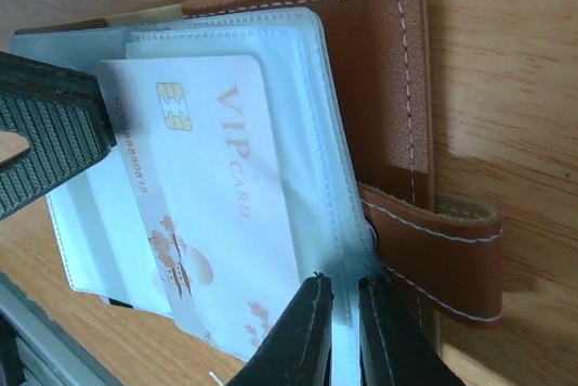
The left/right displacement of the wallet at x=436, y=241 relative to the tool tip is 1.6 cm to the right.
